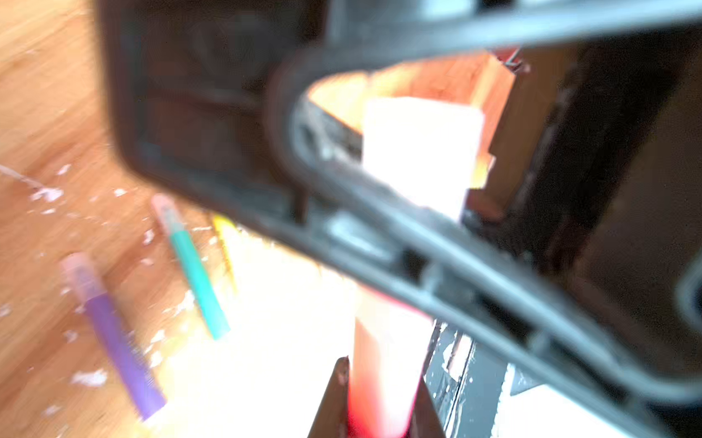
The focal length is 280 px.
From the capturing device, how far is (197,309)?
255 millimetres

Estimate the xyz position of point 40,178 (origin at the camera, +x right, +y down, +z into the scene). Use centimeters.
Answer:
(-25.2, -3.1, 24.7)

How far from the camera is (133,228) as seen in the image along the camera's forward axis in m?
0.257

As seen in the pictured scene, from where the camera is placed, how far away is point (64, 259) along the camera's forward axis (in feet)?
0.782

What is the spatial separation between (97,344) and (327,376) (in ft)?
0.596

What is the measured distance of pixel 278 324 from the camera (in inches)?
10.66

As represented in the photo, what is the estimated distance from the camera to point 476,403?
12.16 inches

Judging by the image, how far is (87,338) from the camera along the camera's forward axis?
0.757ft

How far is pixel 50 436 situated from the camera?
21.3 cm

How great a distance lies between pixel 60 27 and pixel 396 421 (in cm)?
41.5

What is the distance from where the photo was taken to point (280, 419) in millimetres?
253

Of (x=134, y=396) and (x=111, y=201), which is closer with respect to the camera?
(x=134, y=396)

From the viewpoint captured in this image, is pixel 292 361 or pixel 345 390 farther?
pixel 292 361

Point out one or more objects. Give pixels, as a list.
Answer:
- pink pen (378, 408)

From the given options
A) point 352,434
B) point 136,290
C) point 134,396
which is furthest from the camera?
point 136,290

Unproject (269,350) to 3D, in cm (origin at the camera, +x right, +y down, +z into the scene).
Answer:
(-7.2, 11.0, 26.3)

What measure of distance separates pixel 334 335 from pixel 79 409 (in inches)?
7.47

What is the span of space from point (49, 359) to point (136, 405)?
0.225ft
